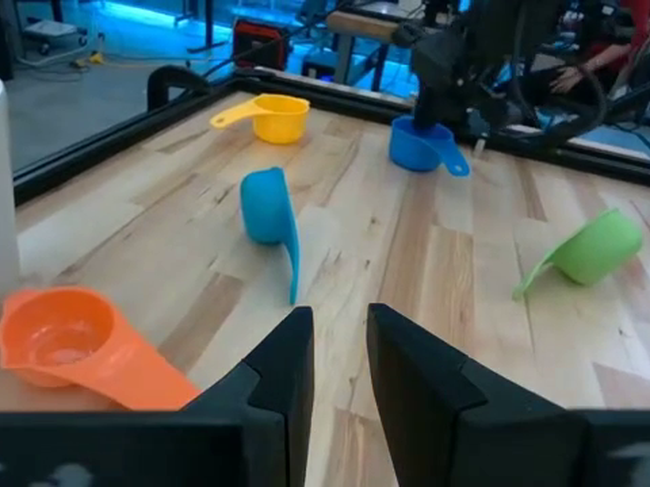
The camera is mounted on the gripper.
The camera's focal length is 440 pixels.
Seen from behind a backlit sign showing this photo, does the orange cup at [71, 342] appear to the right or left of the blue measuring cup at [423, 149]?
right
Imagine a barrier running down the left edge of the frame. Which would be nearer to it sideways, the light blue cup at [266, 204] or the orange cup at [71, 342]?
the orange cup
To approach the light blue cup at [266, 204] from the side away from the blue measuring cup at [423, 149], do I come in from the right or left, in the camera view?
left
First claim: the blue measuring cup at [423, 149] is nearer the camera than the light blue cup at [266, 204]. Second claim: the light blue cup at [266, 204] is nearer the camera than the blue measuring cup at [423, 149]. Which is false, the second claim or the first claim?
the first claim
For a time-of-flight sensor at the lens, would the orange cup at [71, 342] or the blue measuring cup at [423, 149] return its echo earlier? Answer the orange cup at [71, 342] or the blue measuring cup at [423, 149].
the orange cup
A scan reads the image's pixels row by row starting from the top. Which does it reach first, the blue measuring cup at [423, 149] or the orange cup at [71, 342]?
the blue measuring cup
